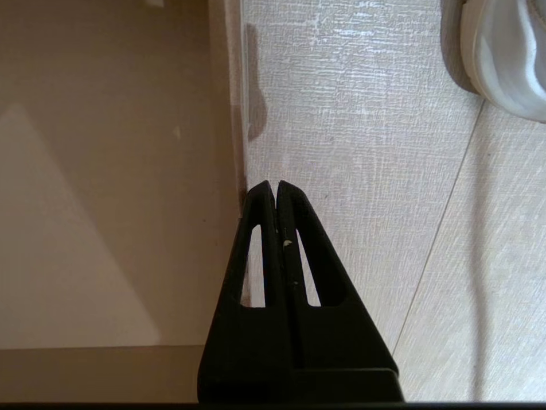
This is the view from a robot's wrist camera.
<question>So how far away from us is pixel (164, 186) in this picture?
A. 0.228 meters B. 0.162 meters C. 0.321 meters D. 0.115 meters</question>
<answer>A</answer>
<question>More than 0.3 meters between the camera and pixel (51, 194)?
A. Yes B. No</question>
<answer>B</answer>
<question>Tell me the distance between the camera and pixel (37, 89).
A. 0.118 meters B. 0.197 meters</question>
<answer>B</answer>
<question>Estimate the depth separation of pixel (202, 318) relative to pixel (164, 73).
A. 0.189 meters B. 0.100 meters C. 0.680 meters D. 0.359 meters</question>
<answer>B</answer>
<question>Camera-to-pixel (183, 128) range?
A. 0.382 meters B. 0.696 meters C. 0.209 meters</question>
<answer>C</answer>
<question>depth from camera for pixel (513, 54)
A. 0.095 meters B. 0.189 meters C. 0.134 meters D. 0.268 meters</question>
<answer>B</answer>
<question>What is the direct line distance between pixel (37, 89) and pixel (51, 194)?
A. 0.033 meters B. 0.069 meters</question>
<answer>B</answer>
